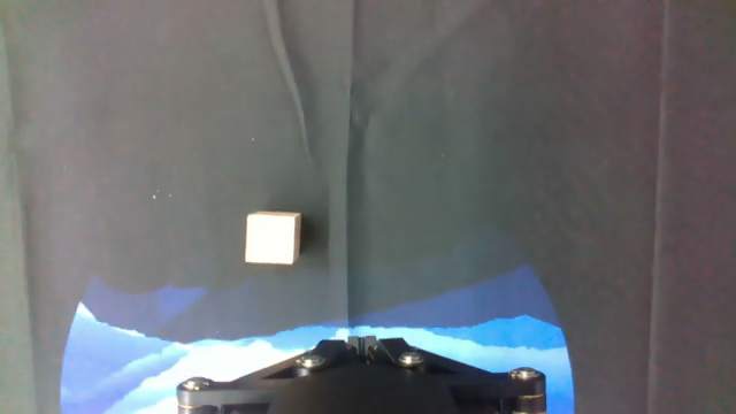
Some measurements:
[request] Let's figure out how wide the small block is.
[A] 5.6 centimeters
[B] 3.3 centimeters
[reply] [B]
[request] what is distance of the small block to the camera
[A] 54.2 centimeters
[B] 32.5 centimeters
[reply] [B]
